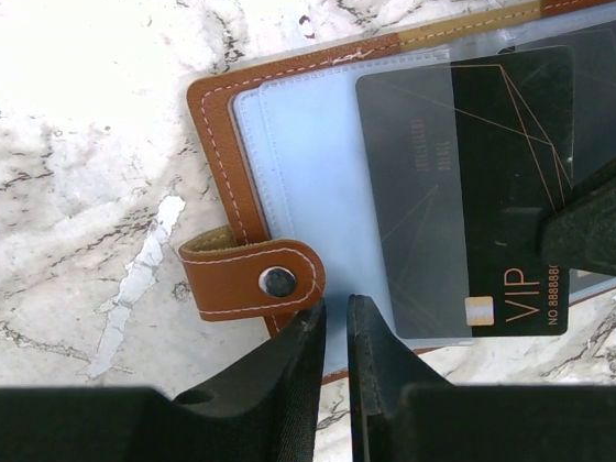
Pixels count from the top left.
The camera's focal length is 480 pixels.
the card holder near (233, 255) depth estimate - 122 millimetres
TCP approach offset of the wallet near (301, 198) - 14 millimetres
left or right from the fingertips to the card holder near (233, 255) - Left
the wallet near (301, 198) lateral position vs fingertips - 9 millimetres left
